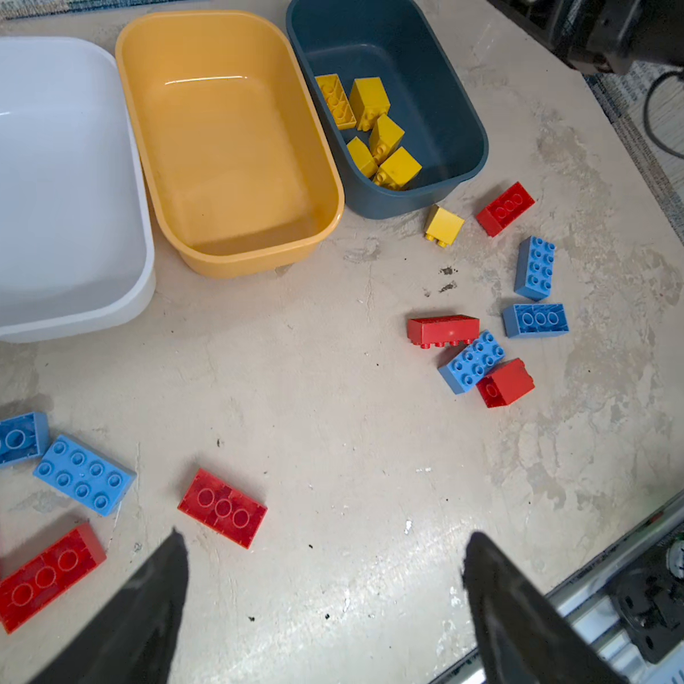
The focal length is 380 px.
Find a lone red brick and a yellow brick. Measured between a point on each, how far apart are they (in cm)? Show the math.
Lone red brick: at (223, 508), depth: about 31.1 cm
Yellow brick: at (442, 226), depth: about 41.9 cm
Gap across the image: about 32.1 cm
Depth gap = 41.9 - 31.1 = 10.8 cm
Total distance = sqrt(gap across the image^2 + depth gap^2) = sqrt(32.1^2 + 10.8^2) = 33.9 cm
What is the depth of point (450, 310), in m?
0.420
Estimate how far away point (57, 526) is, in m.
0.301
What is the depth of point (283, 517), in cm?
33.3
